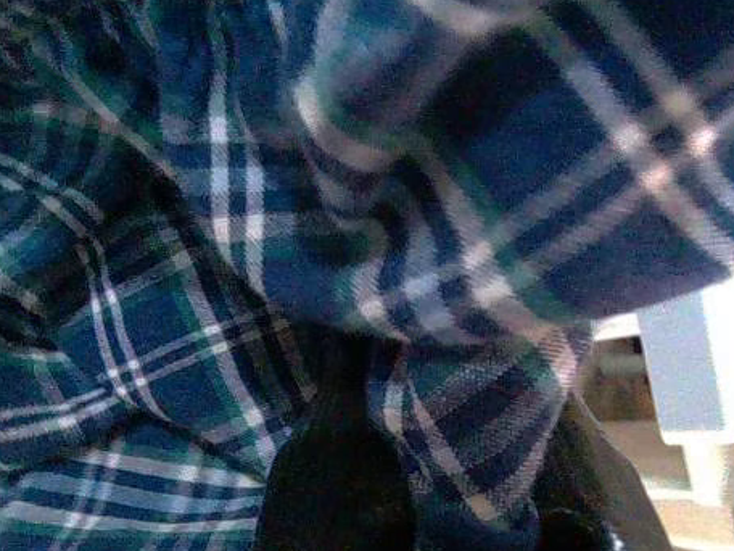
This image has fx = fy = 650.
The distance between the camera and pixel (8, 41) comes out to 0.082 m.
With pixel (474, 493) set to zero depth, pixel (21, 79) sits at 0.026 m.
The distance from pixel (37, 527) to pixel (8, 41) is 0.065 m.
